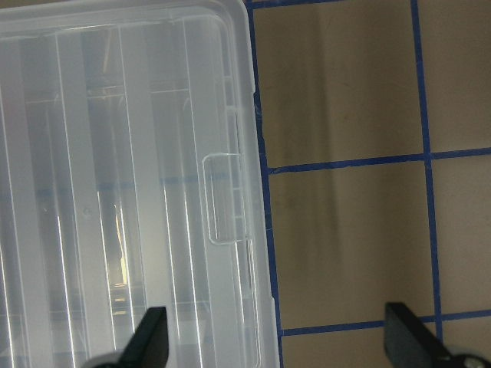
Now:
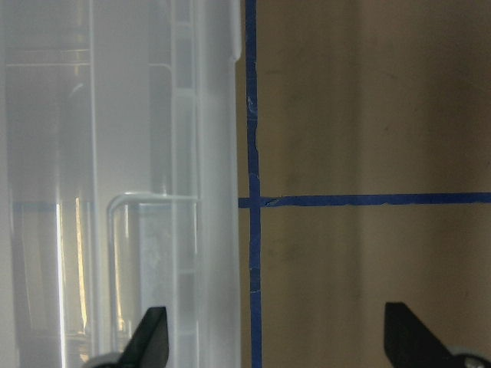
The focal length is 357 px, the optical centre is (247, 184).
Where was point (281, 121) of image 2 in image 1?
[277, 118]
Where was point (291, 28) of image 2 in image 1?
[279, 59]
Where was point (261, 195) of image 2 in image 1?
[268, 167]
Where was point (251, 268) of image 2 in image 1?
[265, 214]
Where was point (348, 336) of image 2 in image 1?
[331, 254]
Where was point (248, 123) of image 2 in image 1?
[256, 121]
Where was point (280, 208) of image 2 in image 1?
[281, 174]
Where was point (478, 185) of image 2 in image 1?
[408, 150]
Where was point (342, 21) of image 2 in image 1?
[311, 52]
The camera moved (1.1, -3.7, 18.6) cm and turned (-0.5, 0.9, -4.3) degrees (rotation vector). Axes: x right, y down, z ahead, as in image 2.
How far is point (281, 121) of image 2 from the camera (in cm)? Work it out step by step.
Match in image 1: (277, 118)
Lens distortion: small
Without the rotation = (277, 118) rotated by (0.5, -0.9, 4.3) degrees = (276, 117)
Shift in x = 276 − 281 = -5 px, too small to triangulate
Depth ≈ 32.9 cm
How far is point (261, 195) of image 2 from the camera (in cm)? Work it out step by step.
Match in image 1: (268, 167)
Lens distortion: small
Without the rotation = (268, 167) rotated by (0.5, -0.9, 4.3) degrees = (264, 165)
Shift in y = 165 − 195 = -30 px
Pixels from centre = 165 − 184 = -19 px
Depth = (focal length × move down − pixels from centre × move ahead) ÷ shift = (357 × (-3.7) − (-19) × 18.6) ÷ (-30) = (-1320.9 − (-353.4)) ÷ (-30) = -967.5 ÷ (-30) = 32.2 cm
